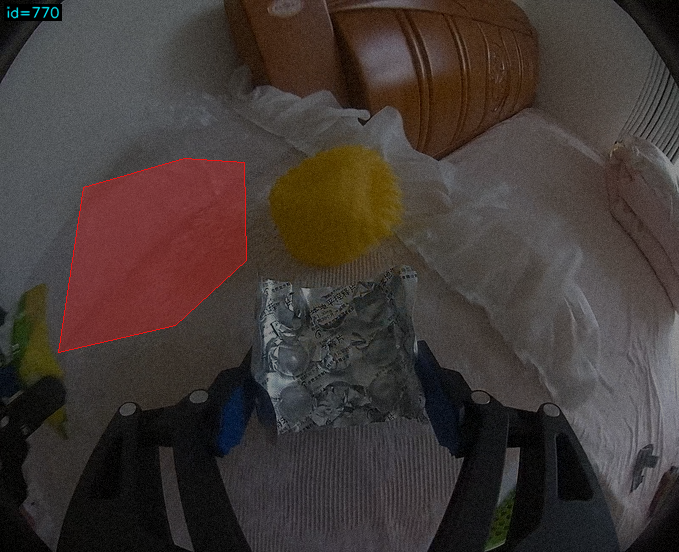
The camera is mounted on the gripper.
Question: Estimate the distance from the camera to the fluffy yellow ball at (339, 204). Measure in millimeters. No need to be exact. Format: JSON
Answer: {"answer_mm": 129}

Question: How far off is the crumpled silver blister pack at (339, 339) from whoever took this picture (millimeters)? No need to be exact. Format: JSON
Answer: {"answer_mm": 98}

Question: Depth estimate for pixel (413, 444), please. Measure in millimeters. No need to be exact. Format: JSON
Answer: {"answer_mm": 112}

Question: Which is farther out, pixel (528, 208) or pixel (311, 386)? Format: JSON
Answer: {"answer": "pixel (528, 208)"}

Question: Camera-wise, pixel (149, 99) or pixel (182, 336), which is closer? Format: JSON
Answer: {"answer": "pixel (182, 336)"}

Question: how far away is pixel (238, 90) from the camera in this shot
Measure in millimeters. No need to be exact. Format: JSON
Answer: {"answer_mm": 305}

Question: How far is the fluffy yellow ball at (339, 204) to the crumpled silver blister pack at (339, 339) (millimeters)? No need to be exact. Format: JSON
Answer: {"answer_mm": 69}

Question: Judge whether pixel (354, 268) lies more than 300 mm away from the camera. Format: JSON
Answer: {"answer": false}

